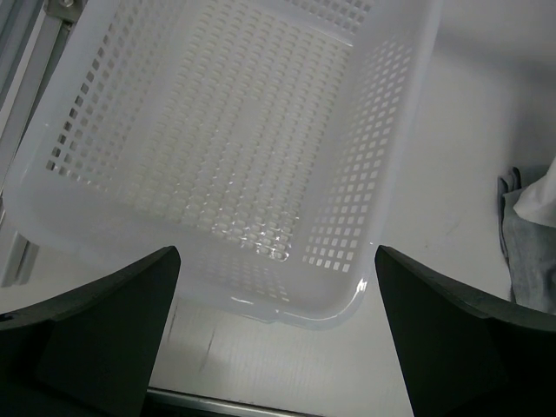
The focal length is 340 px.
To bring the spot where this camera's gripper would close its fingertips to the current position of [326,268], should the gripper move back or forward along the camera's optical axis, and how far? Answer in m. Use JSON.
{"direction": "forward", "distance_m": 0.149}

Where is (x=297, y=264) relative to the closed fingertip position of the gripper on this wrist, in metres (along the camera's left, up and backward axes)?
(-0.019, -0.034, -0.195)

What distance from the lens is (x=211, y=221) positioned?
345 mm

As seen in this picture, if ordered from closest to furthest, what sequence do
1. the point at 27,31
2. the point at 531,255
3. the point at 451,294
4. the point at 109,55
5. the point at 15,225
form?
the point at 451,294 < the point at 15,225 < the point at 109,55 < the point at 27,31 < the point at 531,255

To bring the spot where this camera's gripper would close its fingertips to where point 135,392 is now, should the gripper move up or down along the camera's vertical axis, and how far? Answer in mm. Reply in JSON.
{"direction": "down", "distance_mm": 39}

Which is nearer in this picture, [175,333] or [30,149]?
[30,149]

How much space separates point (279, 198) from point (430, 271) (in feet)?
0.847

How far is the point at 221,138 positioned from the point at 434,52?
29.2cm

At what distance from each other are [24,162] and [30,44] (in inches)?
7.37

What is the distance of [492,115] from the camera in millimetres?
432

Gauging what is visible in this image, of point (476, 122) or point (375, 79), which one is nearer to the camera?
point (375, 79)

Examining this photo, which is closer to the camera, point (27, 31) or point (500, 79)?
point (27, 31)

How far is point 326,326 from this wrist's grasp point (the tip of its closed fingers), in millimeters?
130

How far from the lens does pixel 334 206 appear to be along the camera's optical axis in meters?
0.323

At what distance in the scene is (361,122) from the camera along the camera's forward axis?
33.7 cm

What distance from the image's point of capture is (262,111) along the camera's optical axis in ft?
1.201

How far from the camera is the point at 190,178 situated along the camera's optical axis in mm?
345

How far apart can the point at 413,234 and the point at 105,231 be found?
0.319 meters

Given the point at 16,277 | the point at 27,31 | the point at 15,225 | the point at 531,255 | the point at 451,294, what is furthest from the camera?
the point at 531,255

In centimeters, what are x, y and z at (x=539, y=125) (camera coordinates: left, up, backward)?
(-34.3, 11.7, -44.5)

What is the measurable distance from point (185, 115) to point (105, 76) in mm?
89

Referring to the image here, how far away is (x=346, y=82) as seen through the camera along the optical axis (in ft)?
1.253

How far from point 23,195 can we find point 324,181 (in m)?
0.253

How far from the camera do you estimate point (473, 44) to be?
0.437 metres

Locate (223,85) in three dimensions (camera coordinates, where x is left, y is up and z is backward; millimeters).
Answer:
(60, 136, -360)

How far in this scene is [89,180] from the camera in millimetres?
291

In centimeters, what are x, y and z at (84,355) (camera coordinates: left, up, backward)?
(4.6, -3.4, -8.0)
